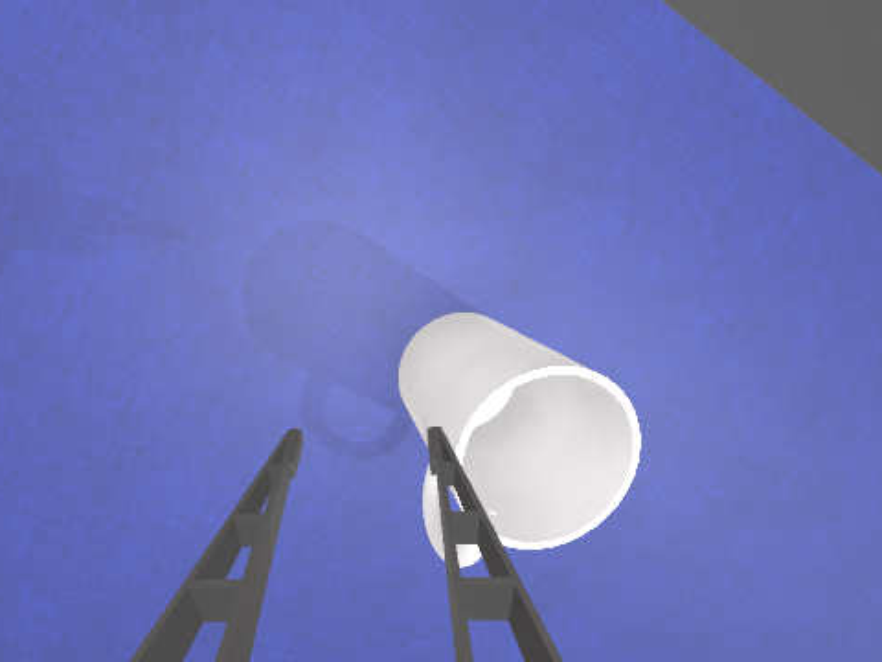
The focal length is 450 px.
**Question:** Looking at the gripper, is the mug off to its left or its right?
**Answer:** Right.

**Question:** Up or down, and how much, to bring the fingers in line with the mug in the wrist camera picture?
**Answer:** Down 2.7 inches.

**Question:** To get the tool pointing straight at the spot at pixel (2, 578), which way do I go and by how much?
**Answer:** Left 8.1 inches and down 5.7 inches.

**Question:** I want to know how far the mug is from the camera.
**Answer:** About 9.4 inches.

**Question:** The distance from the gripper fingertips to the spot at pixel (377, 223) is what?
**Answer:** About 5.3 inches.

